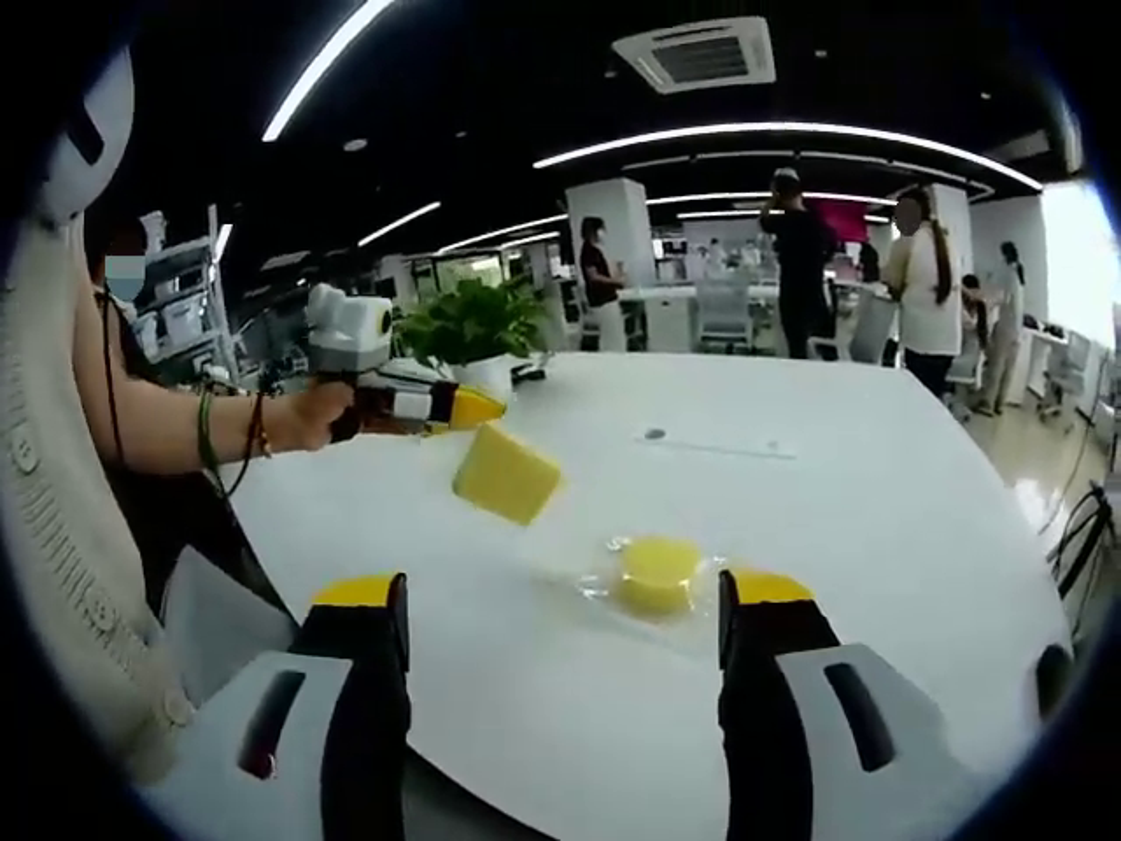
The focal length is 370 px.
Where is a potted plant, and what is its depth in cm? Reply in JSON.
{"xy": [470, 325], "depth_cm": 73.3}
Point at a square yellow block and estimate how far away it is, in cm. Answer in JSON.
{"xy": [508, 472], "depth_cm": 31.9}
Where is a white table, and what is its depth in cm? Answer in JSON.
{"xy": [843, 507], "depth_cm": 37.0}
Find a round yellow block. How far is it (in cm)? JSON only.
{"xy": [661, 572], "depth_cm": 31.3}
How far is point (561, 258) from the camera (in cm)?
532.5
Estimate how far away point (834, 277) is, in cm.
234.0
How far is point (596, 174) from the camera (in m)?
4.82
